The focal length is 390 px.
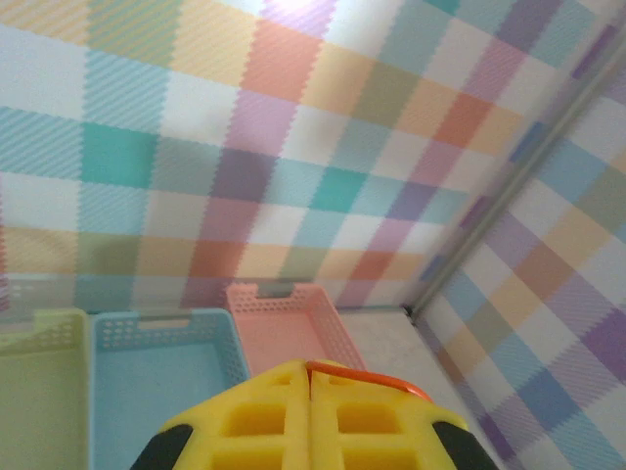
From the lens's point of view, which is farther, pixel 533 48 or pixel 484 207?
pixel 484 207

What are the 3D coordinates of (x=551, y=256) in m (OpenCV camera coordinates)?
(0.475, 0.038, 0.742)

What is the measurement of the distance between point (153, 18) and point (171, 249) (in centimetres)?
34.5

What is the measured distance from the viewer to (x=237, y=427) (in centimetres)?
7.2

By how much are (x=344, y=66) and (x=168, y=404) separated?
55.6cm

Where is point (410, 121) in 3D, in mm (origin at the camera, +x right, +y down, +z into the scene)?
(169, -188, 631)

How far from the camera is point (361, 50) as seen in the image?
1.715ft

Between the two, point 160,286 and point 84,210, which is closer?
point 84,210

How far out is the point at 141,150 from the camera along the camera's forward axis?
1.676ft

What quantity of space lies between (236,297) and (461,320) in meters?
0.544

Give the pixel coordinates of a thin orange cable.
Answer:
(372, 380)

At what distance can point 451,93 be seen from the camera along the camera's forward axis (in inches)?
24.46

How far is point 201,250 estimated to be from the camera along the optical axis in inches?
26.03

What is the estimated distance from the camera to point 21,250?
1.793 feet

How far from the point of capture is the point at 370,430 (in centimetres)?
7.3

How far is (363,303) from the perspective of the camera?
37.03 inches

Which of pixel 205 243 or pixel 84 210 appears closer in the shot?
pixel 84 210

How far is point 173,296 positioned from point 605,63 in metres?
0.870
